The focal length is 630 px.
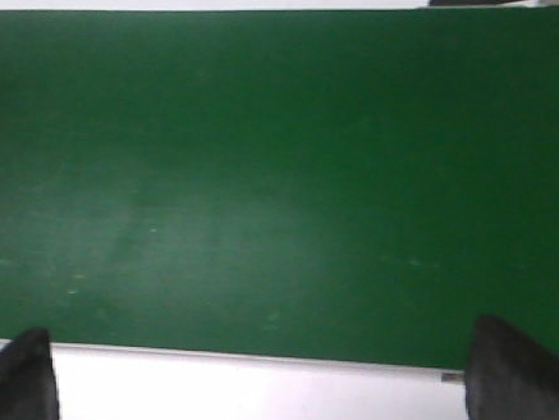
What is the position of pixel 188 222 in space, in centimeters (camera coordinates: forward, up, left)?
(26.1, -0.5, 3.8)

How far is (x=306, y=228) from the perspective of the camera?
10.09 inches

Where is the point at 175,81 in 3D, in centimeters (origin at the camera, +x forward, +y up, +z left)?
(27.7, 5.7, 4.6)

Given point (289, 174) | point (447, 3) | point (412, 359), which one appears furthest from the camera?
point (447, 3)

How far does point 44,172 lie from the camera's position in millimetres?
271

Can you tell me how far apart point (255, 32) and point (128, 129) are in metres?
0.071

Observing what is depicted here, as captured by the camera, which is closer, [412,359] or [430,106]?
[412,359]

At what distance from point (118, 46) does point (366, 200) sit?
0.131 metres

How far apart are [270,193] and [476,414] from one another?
15.8 centimetres

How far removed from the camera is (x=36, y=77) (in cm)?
28.2

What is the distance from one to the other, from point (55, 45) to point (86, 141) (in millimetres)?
50

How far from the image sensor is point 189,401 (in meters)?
0.311

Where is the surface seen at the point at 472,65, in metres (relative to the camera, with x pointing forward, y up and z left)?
(0.268, 0.061, -0.081)

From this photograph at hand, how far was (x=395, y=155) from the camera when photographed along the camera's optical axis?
0.857 ft

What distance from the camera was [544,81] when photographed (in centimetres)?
26.4

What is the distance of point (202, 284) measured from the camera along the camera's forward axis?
254mm

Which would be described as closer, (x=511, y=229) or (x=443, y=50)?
(x=511, y=229)

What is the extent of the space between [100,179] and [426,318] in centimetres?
14.6

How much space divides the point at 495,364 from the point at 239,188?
0.169m

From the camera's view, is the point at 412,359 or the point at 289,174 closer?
the point at 412,359

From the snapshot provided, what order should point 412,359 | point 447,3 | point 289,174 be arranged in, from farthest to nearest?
point 447,3
point 289,174
point 412,359

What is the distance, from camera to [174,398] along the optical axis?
0.312 meters

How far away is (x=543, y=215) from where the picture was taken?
0.251 meters
